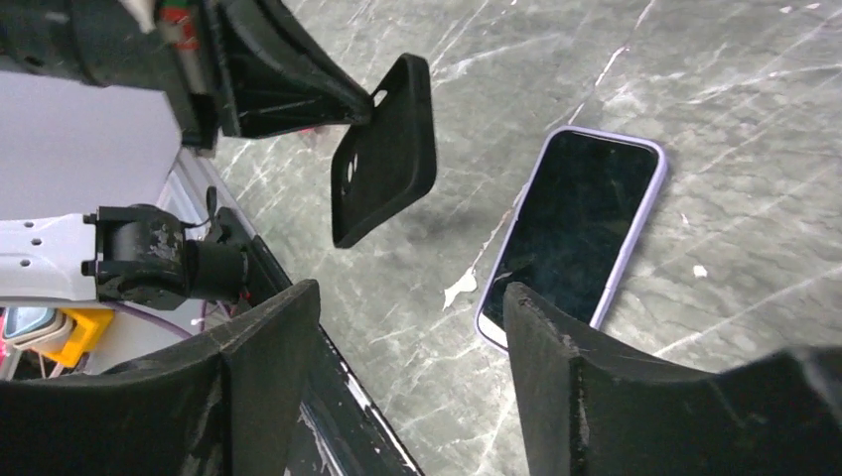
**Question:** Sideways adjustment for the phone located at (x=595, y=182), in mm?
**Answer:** Roughly 106 millimeters right for the phone located at (x=595, y=182).

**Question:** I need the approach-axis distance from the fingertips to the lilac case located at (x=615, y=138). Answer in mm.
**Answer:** 129 millimeters ahead.

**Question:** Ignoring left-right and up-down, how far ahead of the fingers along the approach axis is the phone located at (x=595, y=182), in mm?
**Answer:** Roughly 111 millimeters.

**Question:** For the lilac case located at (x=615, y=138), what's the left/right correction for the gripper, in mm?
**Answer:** About 117 millimeters right.

